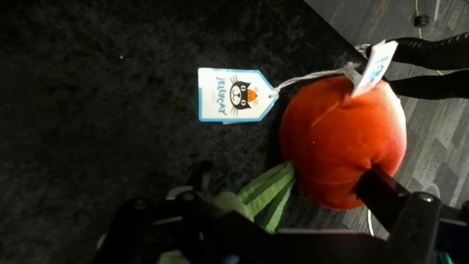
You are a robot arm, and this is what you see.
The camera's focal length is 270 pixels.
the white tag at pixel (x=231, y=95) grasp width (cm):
3.5
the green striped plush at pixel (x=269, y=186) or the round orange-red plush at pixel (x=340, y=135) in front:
round orange-red plush
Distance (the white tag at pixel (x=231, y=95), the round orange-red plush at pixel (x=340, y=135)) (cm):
7.2
